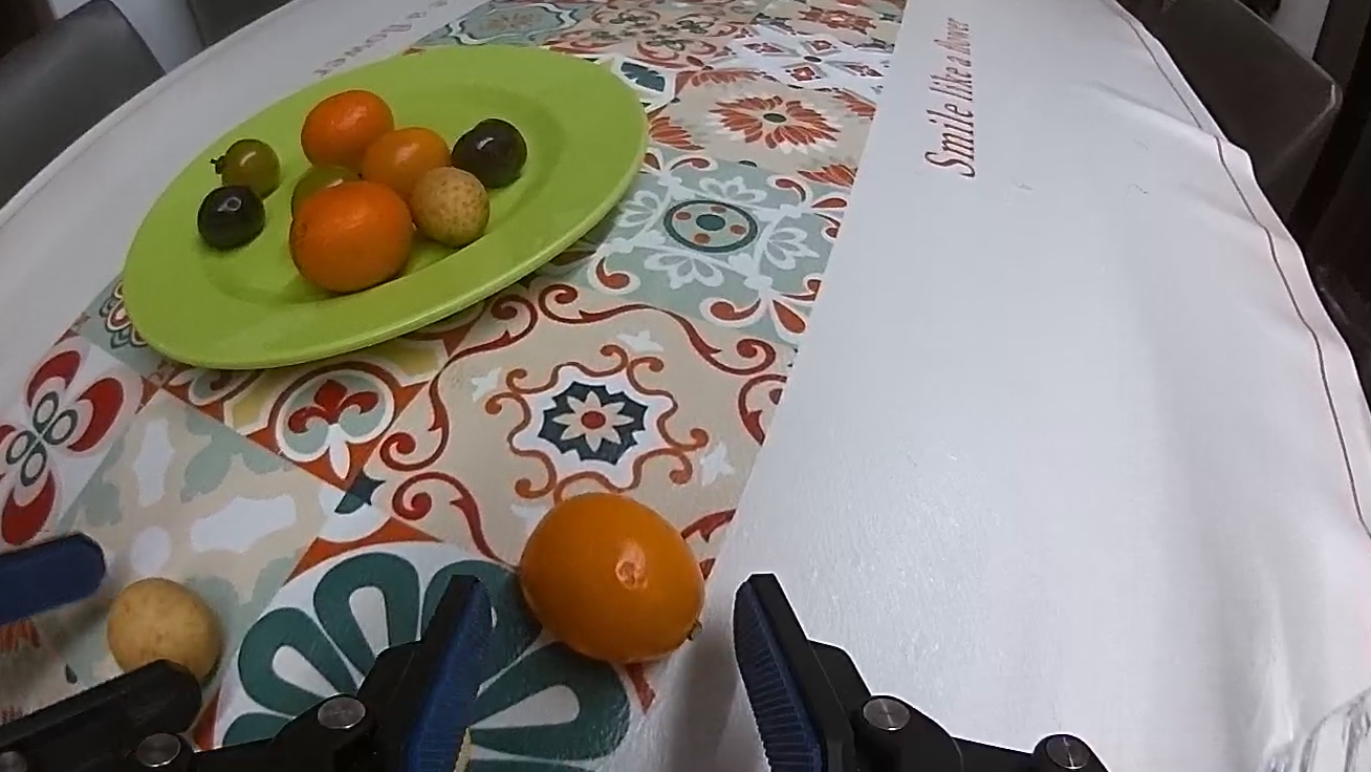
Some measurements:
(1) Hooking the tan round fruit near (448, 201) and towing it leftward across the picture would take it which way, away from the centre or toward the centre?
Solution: Away from the centre.
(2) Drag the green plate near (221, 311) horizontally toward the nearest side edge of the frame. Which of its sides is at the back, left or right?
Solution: Right.
